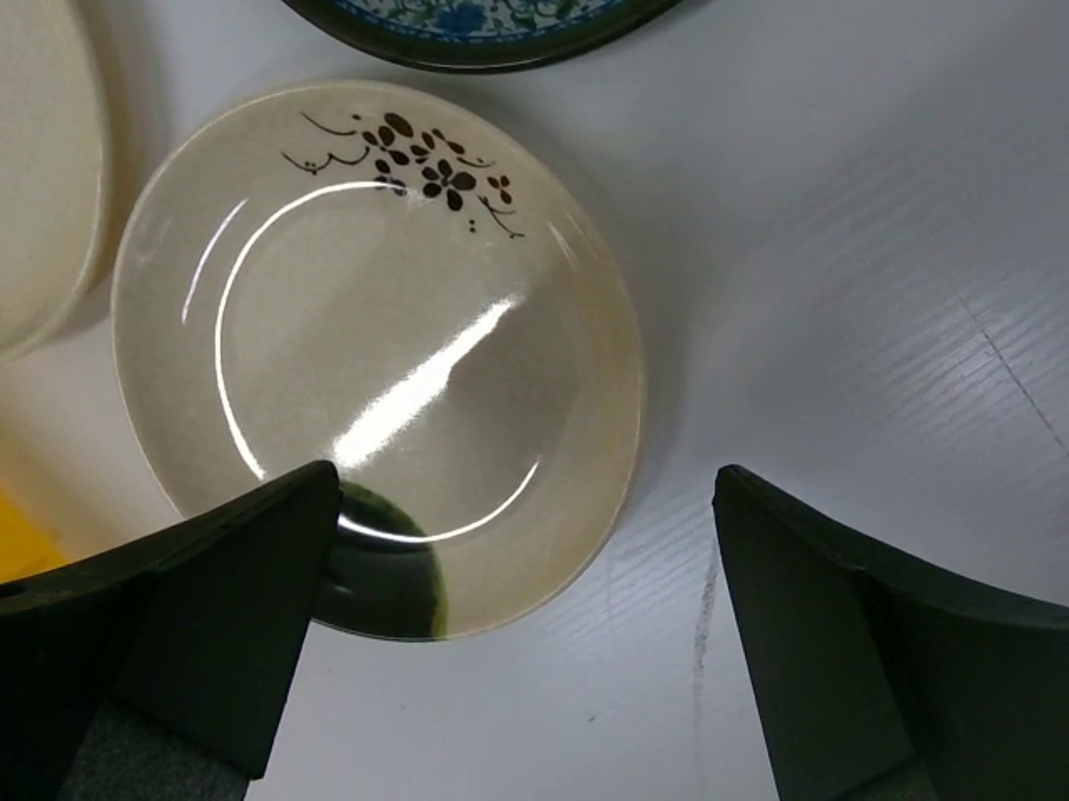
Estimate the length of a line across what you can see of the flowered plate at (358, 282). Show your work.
Real size: about 15.3 cm
Edges: (154, 177), (608, 529)
Size in the image = sqrt((608 - 154)^2 + (529 - 177)^2) = 574 px
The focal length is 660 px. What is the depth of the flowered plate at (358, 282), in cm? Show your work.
Depth = focal length * real size / size in the image = 660 * 15.3 / 574 = 17.6 cm
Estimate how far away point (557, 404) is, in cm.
17.8
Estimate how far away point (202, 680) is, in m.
0.093
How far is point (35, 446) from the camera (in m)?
0.224
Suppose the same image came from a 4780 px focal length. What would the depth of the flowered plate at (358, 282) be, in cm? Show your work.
Depth = focal length * real size / size in the image = 4780 * 15.3 / 574 = 127.4 cm
